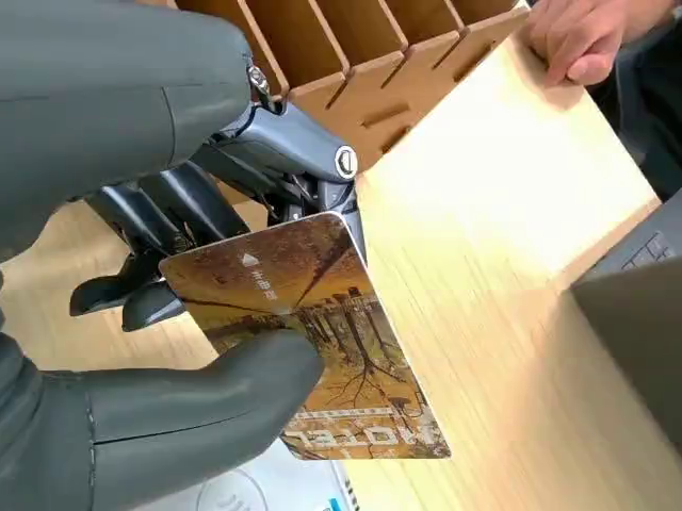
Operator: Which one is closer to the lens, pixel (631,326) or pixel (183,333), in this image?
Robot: pixel (183,333)
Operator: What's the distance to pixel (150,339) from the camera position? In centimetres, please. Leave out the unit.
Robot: 21.6
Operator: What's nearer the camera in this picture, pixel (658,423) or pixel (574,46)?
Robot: pixel (658,423)
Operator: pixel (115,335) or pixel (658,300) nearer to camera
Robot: pixel (115,335)
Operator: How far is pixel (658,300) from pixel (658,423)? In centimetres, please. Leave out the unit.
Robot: 10.8
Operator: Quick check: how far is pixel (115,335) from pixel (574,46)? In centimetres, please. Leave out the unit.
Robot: 40.4
